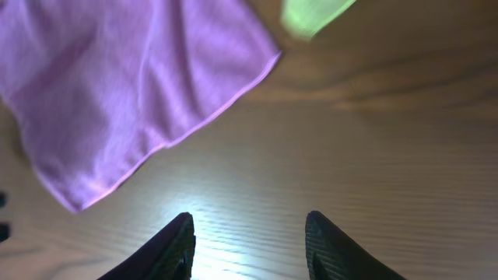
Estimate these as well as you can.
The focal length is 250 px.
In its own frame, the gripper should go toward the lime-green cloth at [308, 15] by five centimetres to the right and eight centimetres up.
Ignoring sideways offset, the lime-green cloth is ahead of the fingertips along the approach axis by seventeen centimetres.
